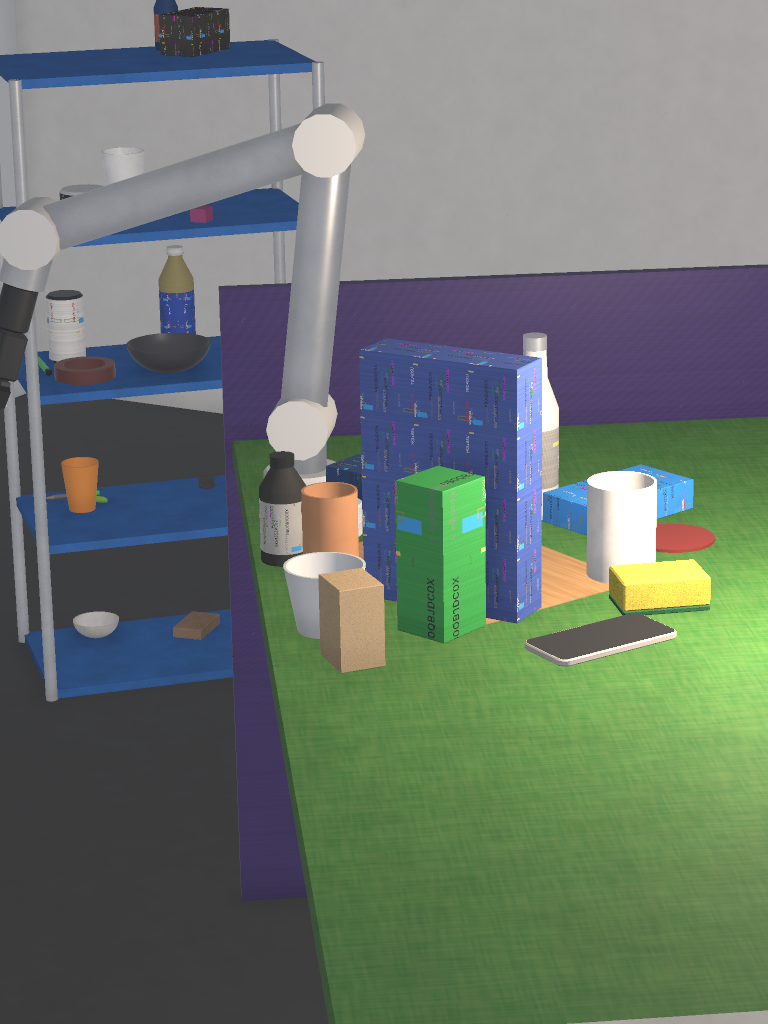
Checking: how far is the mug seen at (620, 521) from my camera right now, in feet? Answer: ~9.9 feet
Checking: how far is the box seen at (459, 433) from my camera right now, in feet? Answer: ~9.5 feet
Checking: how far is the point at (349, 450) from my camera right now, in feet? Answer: ~11.8 feet
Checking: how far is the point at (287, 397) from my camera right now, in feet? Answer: ~11.0 feet
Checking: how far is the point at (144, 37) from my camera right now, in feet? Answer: ~20.4 feet
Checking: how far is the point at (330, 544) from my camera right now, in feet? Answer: ~10.0 feet
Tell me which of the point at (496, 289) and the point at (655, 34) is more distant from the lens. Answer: the point at (655, 34)
